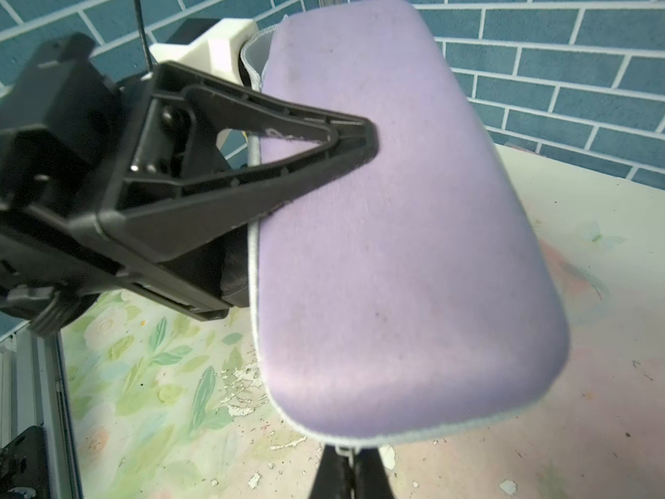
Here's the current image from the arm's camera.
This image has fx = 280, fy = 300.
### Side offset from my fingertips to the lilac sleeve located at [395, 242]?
Roughly 0.014 m to the right for the lilac sleeve located at [395, 242].

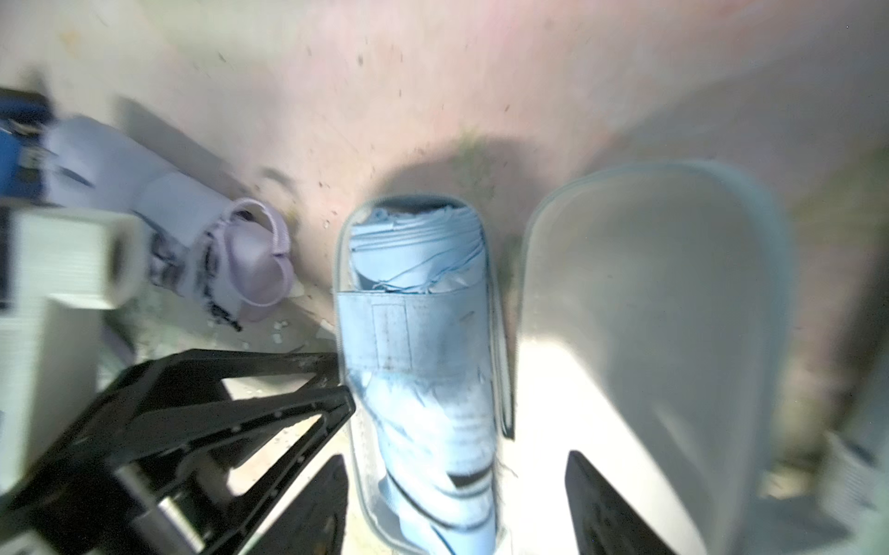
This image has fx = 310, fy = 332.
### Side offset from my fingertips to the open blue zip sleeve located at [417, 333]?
Roughly 0.012 m to the left for the open blue zip sleeve located at [417, 333].

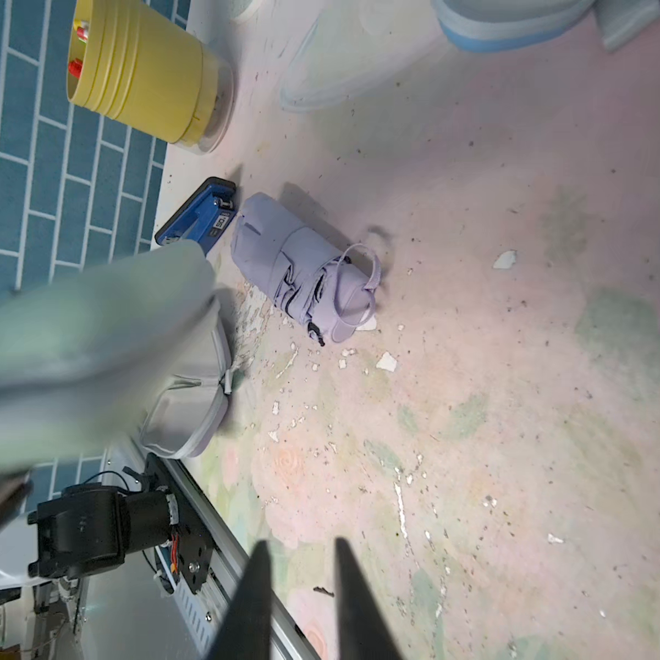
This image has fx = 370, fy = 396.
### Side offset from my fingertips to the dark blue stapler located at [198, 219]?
Roughly 0.116 m to the left for the dark blue stapler located at [198, 219].

